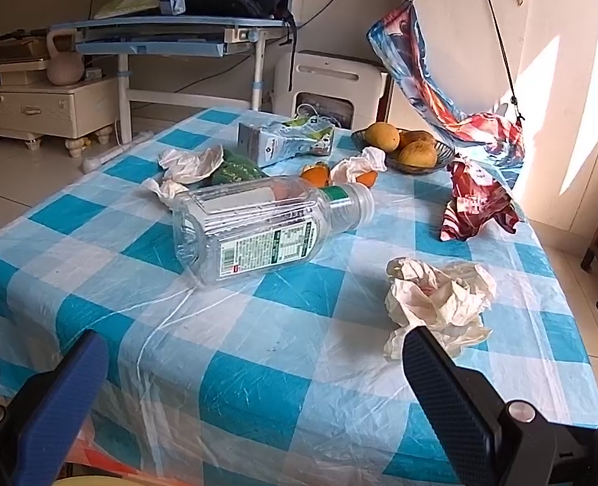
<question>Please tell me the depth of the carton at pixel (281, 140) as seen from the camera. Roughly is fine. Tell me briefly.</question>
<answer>Maybe 43 cm.</answer>
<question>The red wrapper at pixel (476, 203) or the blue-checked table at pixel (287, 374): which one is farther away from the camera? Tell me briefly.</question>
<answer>The red wrapper is farther.</answer>
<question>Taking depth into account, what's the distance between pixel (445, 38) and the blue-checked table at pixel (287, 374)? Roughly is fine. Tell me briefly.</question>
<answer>I get 117 cm.</answer>
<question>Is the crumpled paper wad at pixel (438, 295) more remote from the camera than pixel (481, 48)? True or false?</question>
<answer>false</answer>
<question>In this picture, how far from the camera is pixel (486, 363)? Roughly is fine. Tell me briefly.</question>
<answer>23 cm or so.</answer>
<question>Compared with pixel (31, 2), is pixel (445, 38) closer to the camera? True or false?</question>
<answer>true</answer>
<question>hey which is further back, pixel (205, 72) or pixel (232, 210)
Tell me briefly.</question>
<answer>My answer is pixel (205, 72).</answer>
